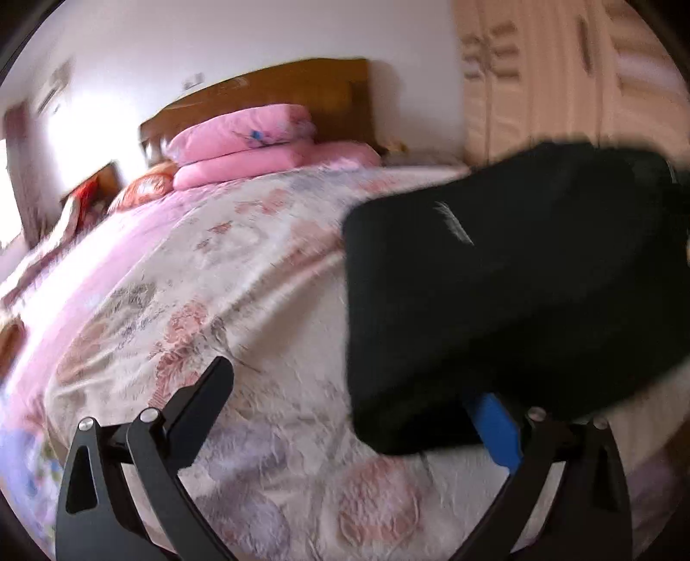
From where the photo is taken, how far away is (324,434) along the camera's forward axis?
0.139m

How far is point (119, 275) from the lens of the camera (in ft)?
1.693

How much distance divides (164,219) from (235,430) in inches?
37.02

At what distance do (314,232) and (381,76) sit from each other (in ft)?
5.195

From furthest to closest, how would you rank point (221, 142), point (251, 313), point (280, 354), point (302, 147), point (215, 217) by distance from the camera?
1. point (302, 147)
2. point (221, 142)
3. point (215, 217)
4. point (251, 313)
5. point (280, 354)

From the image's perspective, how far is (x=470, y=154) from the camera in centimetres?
142.3

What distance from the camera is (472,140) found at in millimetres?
1334

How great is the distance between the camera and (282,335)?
0.200 metres

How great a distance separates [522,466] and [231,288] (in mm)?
270

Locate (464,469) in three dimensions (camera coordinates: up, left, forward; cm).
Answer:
(-10.2, -6.6, 10.9)

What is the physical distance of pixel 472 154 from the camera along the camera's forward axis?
1.400m

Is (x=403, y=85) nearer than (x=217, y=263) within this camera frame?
No

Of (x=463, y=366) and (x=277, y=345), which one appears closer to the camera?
(x=463, y=366)

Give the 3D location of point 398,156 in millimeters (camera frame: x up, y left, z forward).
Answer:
(767, -326, 1450)

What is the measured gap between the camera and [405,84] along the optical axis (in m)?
1.303

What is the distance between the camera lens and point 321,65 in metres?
1.206

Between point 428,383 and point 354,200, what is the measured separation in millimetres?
350

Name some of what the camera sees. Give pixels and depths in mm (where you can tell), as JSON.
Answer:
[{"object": "wooden headboard", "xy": [280, 86], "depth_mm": 1260}, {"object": "wardrobe", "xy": [574, 78]}, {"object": "black pants", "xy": [509, 302]}, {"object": "folded quilt", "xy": [246, 138], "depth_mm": 959}, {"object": "floral bedspread", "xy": [224, 276], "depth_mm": 277}]
